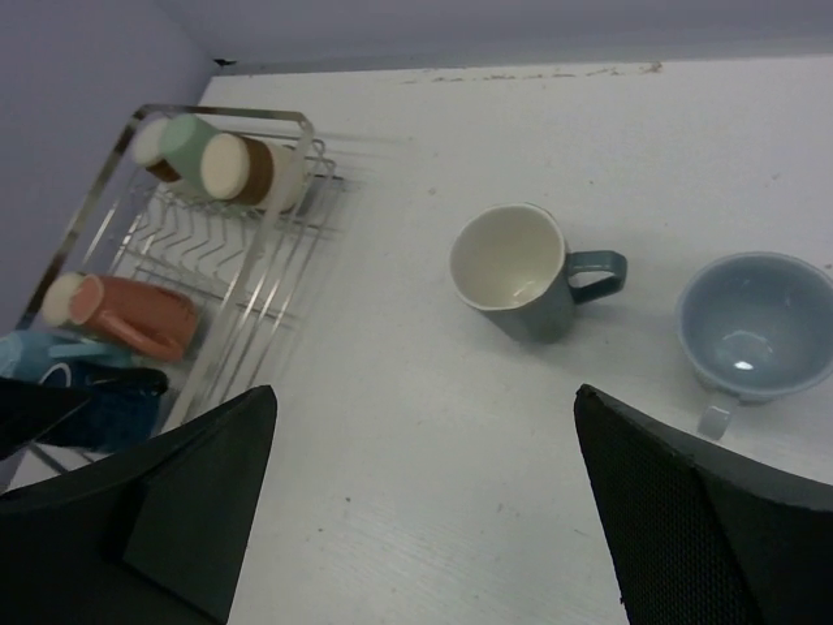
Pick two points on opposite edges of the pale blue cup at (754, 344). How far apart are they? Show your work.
Real size ≈ 8.9 cm
Endpoints: (754, 251), (754, 401)
Size in pixels = 401 - 251 = 150 px
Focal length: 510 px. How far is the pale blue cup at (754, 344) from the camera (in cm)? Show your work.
Distance from the camera = focal length · real size / size in pixels = 510 · 8.9 / 150 = 30.3 cm
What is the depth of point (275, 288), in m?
0.585
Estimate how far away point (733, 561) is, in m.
0.071
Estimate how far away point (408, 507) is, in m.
0.437
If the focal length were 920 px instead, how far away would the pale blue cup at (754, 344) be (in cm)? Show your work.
Distance from the camera = focal length · real size / size in pixels = 920 · 8.9 / 150 = 54.6 cm
